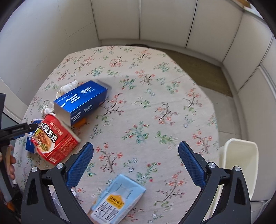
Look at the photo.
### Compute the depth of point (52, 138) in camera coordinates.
15.2 cm

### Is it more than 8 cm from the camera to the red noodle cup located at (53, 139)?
yes

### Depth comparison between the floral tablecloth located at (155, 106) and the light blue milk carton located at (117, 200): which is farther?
the floral tablecloth

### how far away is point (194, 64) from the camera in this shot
72.4 cm

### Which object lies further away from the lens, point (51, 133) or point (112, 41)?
point (112, 41)

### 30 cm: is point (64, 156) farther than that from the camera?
no

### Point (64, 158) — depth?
16.9 cm

